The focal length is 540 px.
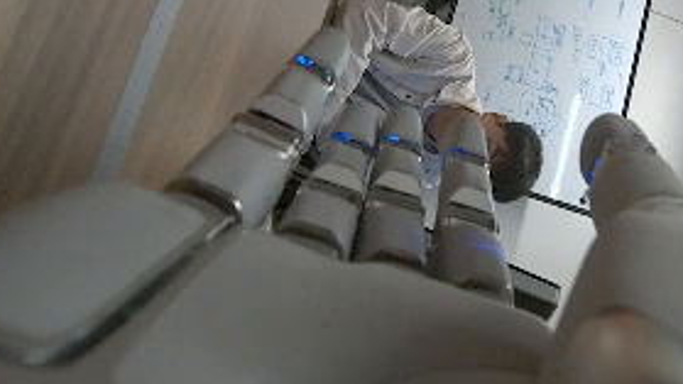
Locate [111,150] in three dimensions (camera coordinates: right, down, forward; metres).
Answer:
(-0.087, -0.017, 0.257)

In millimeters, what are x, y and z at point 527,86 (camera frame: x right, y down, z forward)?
(685, -360, 1903)

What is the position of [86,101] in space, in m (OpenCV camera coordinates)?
(-0.086, -0.032, 0.230)

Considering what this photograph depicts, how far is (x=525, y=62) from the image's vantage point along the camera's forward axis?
1.91m

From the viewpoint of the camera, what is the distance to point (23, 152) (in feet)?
0.68

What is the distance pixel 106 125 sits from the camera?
0.809 feet

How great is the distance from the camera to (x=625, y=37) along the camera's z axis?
6.120 ft

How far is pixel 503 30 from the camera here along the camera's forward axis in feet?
6.36

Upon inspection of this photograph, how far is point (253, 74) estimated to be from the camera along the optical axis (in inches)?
15.14

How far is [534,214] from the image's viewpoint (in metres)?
2.18

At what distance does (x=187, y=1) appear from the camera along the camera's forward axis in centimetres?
27.1

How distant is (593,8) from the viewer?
189.4 cm

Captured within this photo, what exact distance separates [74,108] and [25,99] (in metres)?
0.03
